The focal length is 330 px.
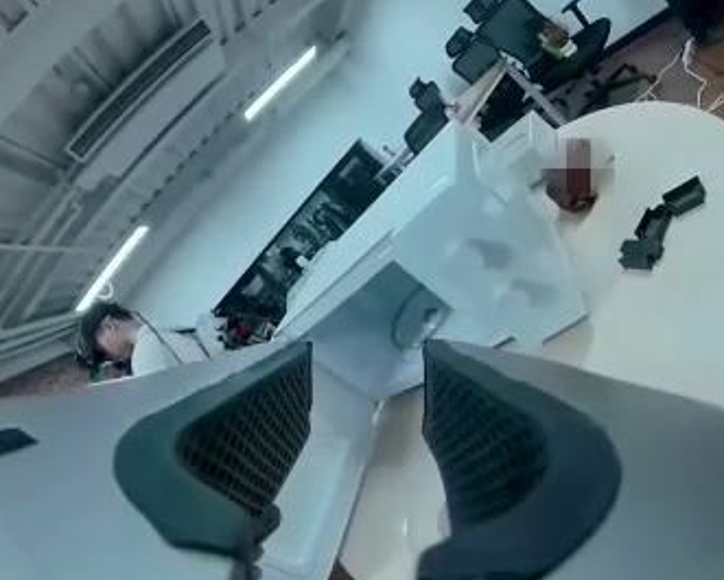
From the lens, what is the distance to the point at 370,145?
4083mm

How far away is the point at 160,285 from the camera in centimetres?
392.5

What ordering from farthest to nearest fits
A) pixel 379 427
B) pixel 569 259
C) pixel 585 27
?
pixel 585 27 > pixel 379 427 > pixel 569 259

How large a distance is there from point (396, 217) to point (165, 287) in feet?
14.27

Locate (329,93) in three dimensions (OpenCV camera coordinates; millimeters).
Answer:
(-449, -2554, 3795)

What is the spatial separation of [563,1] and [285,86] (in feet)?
10.18

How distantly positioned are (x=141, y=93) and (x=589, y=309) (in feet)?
9.26

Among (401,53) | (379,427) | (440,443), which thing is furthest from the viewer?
(401,53)

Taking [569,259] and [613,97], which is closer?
[569,259]

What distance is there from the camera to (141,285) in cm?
387.0

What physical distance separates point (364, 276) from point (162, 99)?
8.918ft

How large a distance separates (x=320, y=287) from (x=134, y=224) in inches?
168.03

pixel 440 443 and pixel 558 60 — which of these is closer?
pixel 440 443

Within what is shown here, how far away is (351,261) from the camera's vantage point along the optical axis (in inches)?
18.54

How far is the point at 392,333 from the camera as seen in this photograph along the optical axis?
749mm

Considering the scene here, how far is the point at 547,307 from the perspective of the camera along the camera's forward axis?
0.37 metres

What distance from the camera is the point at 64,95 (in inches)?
61.53

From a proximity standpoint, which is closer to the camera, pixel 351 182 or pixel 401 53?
pixel 401 53

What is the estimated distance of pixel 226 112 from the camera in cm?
348.3

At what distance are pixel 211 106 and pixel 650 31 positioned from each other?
4246 millimetres

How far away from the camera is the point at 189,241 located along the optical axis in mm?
3895

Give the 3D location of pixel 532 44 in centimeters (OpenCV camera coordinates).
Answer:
(120.8, -159.1, 167.8)

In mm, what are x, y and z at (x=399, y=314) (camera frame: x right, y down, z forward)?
(85, 57, 781)
